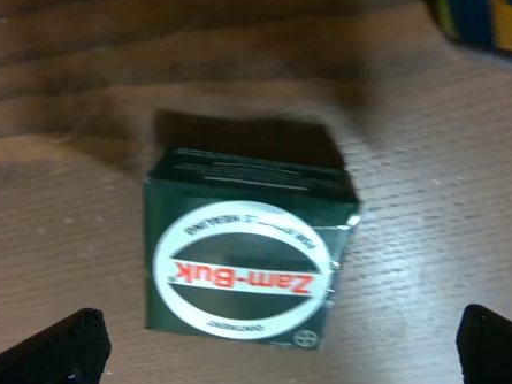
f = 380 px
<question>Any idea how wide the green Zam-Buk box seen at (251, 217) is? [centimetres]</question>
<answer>About 5.9cm</answer>
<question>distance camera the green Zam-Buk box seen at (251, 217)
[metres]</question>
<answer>About 0.106m</answer>
